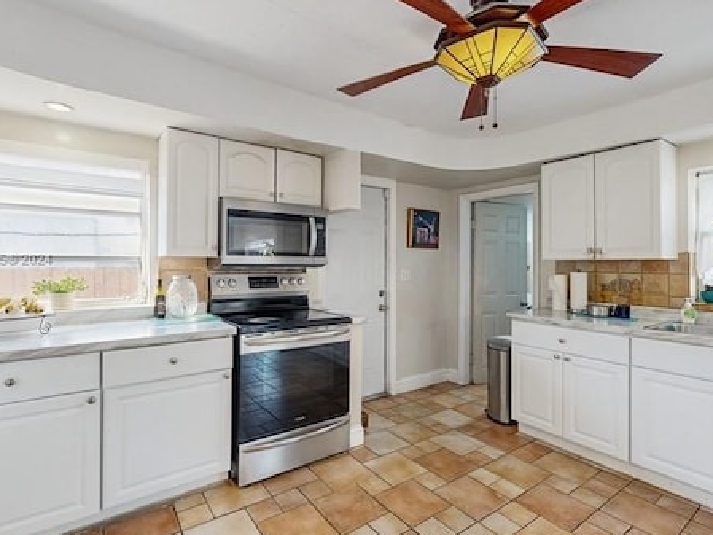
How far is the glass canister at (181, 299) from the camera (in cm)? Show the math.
Endpoints: (181, 275), (181, 318)
Real size ≈ 27.9 cm
Apparent size = 318 − 275 = 43 px
Focal length ≈ 400 px
Depth = focal length × real size / apparent size = 400 × 27.9 / 43 = 259.5 cm
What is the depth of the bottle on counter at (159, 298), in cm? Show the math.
Endpoints: (159, 277), (159, 318)
Real size ≈ 26.8 cm
Apparent size = 318 − 277 = 41 px
Depth = focal length × real size / apparent size = 400 × 26.8 / 41 = 261.5 cm
